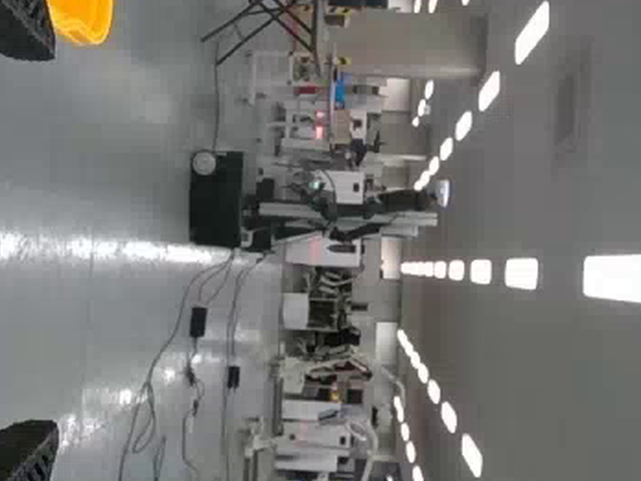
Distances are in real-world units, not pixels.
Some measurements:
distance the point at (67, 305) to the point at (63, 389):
32 centimetres
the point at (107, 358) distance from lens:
320 centimetres
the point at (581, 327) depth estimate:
509 centimetres
